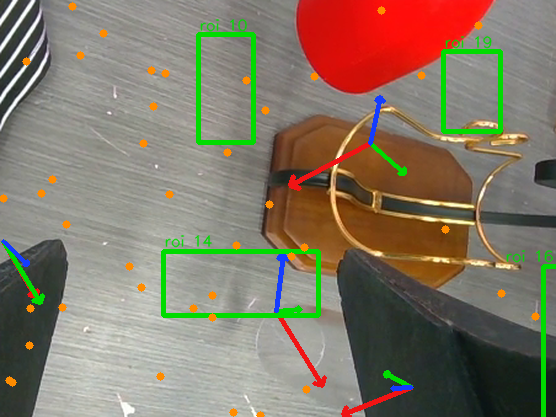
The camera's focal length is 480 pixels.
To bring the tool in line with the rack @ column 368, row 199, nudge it right.
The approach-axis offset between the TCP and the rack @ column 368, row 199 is 0.168 m.
